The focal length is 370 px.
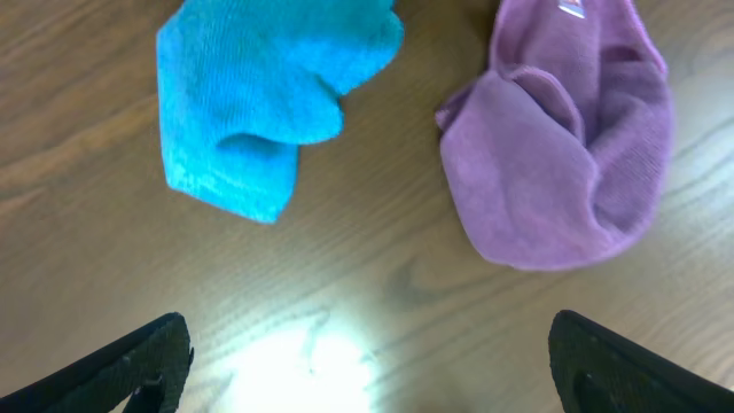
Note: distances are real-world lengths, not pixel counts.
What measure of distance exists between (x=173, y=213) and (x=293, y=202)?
83mm

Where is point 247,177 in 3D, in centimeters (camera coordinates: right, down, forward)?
(-6.7, -1.6, 21.3)

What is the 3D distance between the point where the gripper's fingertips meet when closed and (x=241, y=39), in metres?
0.17

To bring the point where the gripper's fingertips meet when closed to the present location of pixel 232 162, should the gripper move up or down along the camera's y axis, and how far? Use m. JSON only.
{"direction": "up", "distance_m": 0.058}

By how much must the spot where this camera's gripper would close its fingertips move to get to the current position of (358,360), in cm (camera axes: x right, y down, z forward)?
(-0.4, 8.6, 19.3)

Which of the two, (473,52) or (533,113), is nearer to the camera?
(533,113)

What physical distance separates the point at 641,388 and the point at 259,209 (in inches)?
8.59

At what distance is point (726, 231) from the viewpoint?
31.1 cm

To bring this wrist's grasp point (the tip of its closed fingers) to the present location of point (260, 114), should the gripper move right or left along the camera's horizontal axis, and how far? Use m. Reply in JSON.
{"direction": "left", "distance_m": 0.053}

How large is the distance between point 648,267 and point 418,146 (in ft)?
0.73

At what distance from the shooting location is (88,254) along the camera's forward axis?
0.840ft

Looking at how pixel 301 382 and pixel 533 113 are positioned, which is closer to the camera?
pixel 533 113

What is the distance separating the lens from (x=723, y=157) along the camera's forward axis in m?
0.30

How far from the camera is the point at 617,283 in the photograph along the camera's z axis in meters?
0.30

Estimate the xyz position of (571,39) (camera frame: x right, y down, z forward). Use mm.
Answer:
(143, -114, 254)

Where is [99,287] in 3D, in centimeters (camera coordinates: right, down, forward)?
(-18.6, 5.8, 25.9)

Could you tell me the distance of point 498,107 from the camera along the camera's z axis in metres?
0.22

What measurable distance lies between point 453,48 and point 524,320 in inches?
8.62

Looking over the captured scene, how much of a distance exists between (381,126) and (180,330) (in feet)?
0.68

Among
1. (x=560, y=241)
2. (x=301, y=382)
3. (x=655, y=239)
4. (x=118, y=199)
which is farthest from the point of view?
(x=655, y=239)

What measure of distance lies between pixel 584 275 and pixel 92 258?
0.37 m

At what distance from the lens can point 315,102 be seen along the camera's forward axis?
230 mm

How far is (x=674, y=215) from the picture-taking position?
304 millimetres

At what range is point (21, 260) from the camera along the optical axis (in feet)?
0.83

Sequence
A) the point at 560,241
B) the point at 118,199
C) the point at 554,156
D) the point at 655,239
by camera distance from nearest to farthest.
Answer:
the point at 554,156 < the point at 560,241 < the point at 118,199 < the point at 655,239

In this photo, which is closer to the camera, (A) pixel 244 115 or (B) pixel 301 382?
(A) pixel 244 115

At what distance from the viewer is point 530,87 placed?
214 millimetres
